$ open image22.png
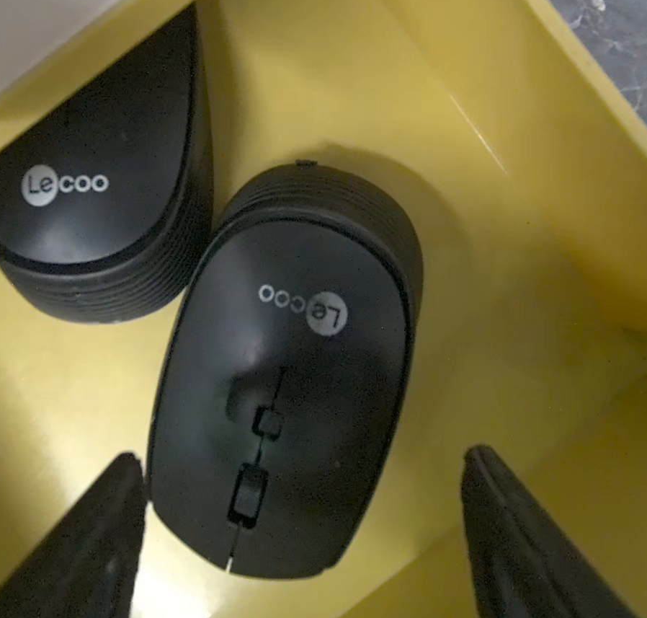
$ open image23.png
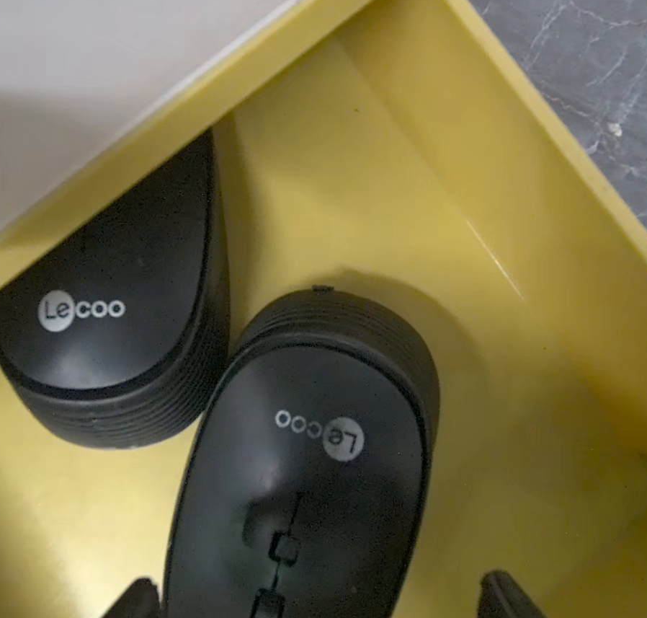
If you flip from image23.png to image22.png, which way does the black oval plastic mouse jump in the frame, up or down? up
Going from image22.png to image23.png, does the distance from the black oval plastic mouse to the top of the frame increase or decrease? increase
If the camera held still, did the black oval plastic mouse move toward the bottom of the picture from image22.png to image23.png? yes
